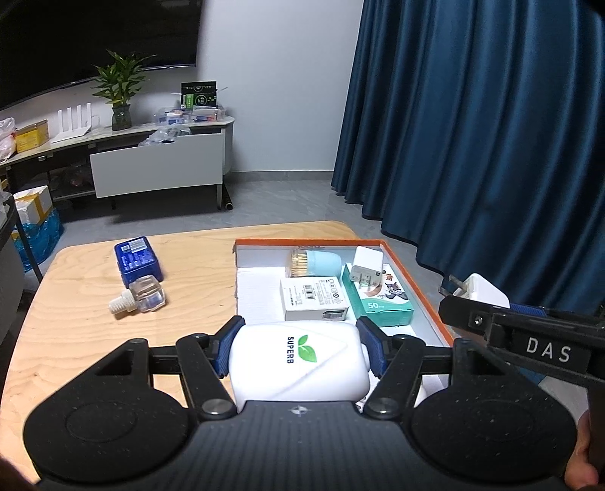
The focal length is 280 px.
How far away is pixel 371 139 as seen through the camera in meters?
1.373

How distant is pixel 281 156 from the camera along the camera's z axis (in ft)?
5.422

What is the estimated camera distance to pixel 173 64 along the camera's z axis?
1065mm

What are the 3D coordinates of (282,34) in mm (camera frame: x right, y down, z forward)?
(-103, -1222, 1180)

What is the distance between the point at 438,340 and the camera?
29.1cm

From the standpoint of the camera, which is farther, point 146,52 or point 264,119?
point 264,119

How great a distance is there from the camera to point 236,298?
0.357 meters

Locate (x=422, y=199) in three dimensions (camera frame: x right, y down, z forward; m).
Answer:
(0.541, -0.269, 1.172)

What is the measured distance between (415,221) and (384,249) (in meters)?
0.925

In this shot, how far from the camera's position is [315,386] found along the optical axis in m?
0.101

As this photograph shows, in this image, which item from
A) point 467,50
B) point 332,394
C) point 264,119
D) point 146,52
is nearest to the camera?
point 332,394

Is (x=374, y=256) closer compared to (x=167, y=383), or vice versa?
(x=167, y=383)

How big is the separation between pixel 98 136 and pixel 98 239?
0.479 m

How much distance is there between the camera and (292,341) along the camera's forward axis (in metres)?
0.113

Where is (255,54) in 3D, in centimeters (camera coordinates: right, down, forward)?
(-24.9, -110.4, 122.1)

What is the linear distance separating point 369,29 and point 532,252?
52.60 inches

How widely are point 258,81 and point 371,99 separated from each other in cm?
62.3

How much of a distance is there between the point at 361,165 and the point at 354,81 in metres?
0.495

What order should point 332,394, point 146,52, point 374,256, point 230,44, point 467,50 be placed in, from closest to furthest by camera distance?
1. point 332,394
2. point 374,256
3. point 467,50
4. point 146,52
5. point 230,44

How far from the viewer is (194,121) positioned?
1.121m

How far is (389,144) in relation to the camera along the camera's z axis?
123.2 cm

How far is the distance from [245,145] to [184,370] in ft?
5.430

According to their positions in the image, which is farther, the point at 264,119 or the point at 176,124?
the point at 264,119
